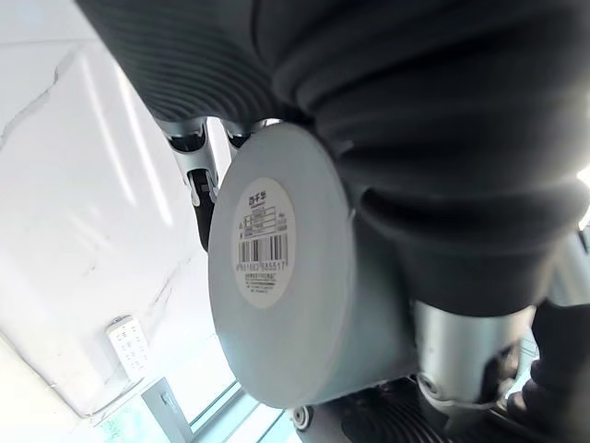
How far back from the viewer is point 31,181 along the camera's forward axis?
429 millimetres

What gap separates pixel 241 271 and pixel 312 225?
0.121 ft

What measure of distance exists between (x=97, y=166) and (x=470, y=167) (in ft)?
1.957

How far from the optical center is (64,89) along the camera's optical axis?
0.413 metres

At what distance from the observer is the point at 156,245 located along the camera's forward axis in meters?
0.640

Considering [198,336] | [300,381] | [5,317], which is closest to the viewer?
[300,381]

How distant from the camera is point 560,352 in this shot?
9.5cm

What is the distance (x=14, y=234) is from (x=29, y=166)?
0.116 metres

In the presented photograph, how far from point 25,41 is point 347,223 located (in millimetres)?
540

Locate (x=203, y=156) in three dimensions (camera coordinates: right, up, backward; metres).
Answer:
(-0.047, 0.034, -0.131)

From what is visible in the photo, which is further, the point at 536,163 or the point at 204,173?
the point at 204,173

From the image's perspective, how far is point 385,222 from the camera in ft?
0.199

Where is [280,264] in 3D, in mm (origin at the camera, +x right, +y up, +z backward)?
(-6, -10, -80)

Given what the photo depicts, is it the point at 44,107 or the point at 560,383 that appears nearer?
the point at 560,383

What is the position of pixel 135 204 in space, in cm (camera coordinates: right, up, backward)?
(-33.9, 4.9, -56.6)

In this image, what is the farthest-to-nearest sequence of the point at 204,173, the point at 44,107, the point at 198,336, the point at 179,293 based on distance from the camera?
the point at 198,336 → the point at 179,293 → the point at 44,107 → the point at 204,173

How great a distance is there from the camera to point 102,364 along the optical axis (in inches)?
26.33

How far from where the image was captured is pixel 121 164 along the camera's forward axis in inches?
20.31

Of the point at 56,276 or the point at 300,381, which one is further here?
the point at 56,276

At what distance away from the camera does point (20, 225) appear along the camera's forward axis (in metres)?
0.440

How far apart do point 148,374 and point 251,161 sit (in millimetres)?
916

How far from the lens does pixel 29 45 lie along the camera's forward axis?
36.4cm
